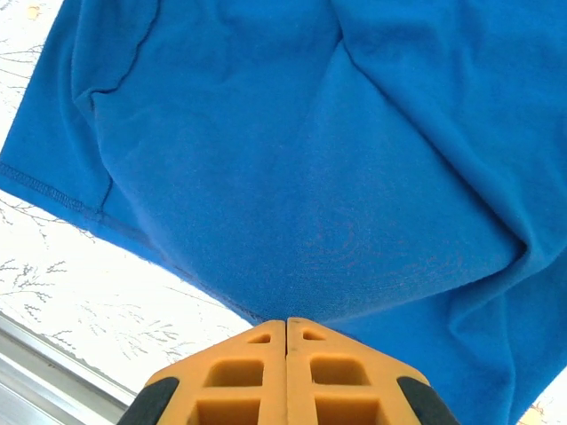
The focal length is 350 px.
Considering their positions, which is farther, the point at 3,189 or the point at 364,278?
the point at 3,189

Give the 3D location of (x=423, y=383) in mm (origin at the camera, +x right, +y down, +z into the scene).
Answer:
(25, 31, 62)

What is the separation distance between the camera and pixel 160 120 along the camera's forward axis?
22.6 centimetres

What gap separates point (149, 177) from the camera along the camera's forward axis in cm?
21.1

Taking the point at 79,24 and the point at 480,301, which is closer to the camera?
the point at 480,301

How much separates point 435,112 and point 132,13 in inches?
8.29

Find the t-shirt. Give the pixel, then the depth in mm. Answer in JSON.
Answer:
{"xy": [310, 177], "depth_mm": 205}

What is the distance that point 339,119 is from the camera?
0.675ft

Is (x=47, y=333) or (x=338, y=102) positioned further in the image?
(x=47, y=333)

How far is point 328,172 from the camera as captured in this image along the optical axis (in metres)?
0.203

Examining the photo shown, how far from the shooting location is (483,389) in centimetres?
18.7

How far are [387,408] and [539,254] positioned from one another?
0.169 metres

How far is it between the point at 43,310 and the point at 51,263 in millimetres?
33

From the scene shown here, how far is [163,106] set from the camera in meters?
0.230

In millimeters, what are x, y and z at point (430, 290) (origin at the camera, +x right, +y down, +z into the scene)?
(78, 41, 184)

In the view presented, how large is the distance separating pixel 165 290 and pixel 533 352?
21.8 cm

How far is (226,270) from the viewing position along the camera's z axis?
0.196 meters

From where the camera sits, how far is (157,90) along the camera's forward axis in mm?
233
